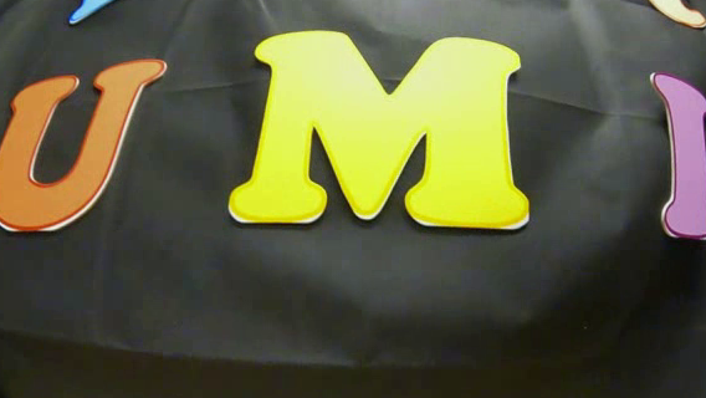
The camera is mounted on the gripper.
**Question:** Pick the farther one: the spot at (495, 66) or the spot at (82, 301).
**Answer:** The spot at (495, 66)

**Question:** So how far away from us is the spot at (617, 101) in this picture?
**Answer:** 49.5 centimetres

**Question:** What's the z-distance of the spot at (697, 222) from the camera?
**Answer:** 43.7 centimetres

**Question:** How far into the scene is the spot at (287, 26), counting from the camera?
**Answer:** 51.6 centimetres

